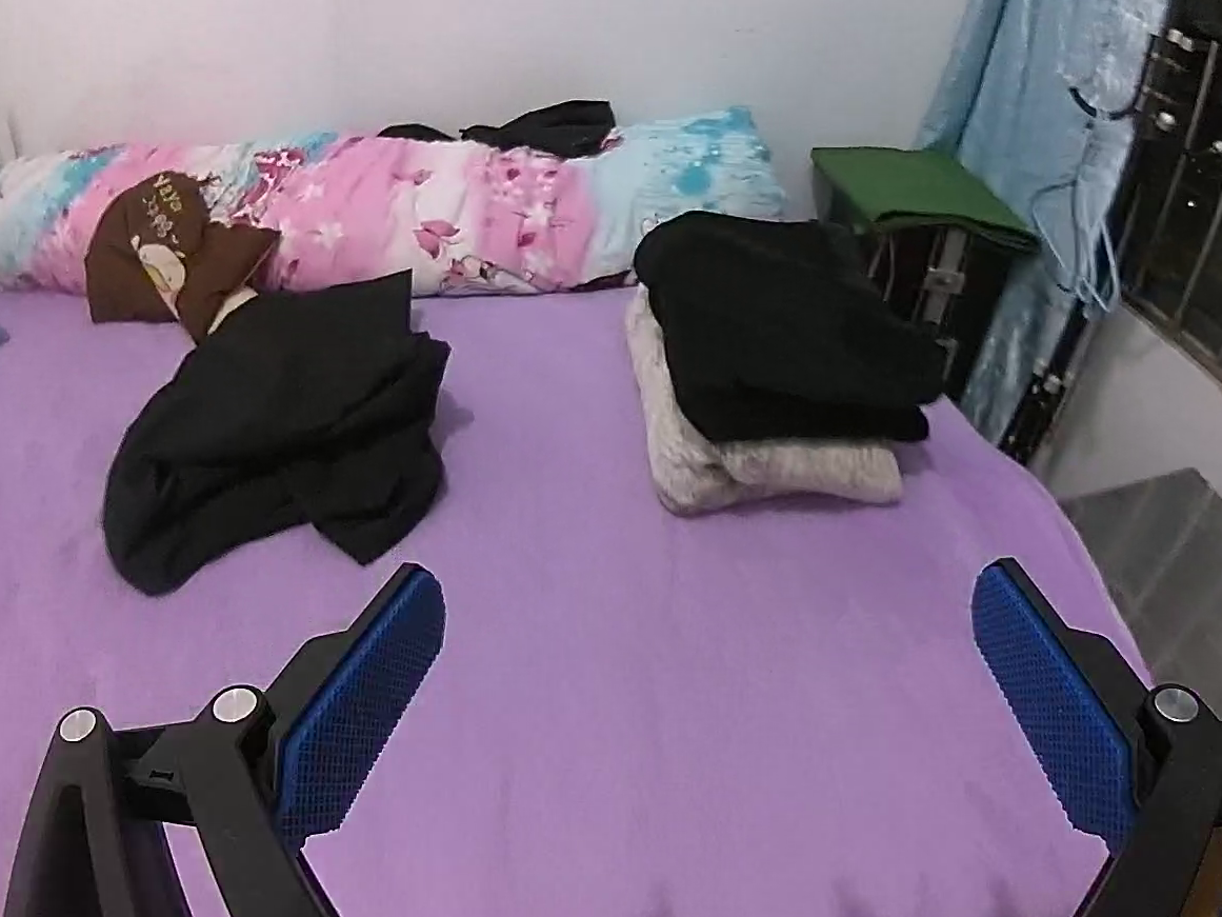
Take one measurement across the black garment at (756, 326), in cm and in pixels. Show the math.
True span ≈ 25.3 cm
Edges: (661, 327), (909, 325)
Apparent span = sqrt((909 - 661)^2 + (327 - 325)^2) = 248 px
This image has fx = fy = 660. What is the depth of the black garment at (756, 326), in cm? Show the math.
Distance = focal length * true span / apparent span = 660 * 25.3 / 248 = 67.3 cm
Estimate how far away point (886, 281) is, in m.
1.131
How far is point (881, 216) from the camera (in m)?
1.038
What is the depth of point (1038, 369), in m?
0.925
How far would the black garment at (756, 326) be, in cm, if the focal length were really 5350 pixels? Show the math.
Distance = focal length * true span / apparent span = 5350 * 25.3 / 248 = 545.8 cm
